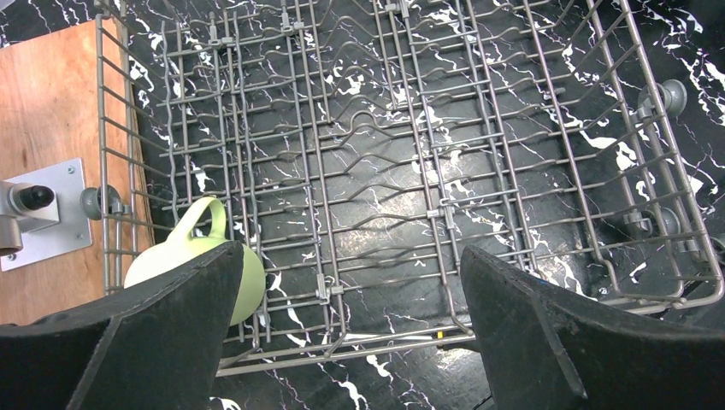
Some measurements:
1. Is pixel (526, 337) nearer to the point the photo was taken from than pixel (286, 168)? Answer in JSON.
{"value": true}
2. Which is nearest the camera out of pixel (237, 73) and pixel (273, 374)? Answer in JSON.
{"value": "pixel (273, 374)"}
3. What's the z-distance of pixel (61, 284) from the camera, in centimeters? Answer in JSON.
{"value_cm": 37.1}
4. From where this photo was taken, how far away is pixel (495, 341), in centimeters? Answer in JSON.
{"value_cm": 11.3}
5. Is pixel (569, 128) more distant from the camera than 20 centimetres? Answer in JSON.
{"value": true}
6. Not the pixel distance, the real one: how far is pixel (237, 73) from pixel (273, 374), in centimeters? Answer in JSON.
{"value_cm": 32.0}
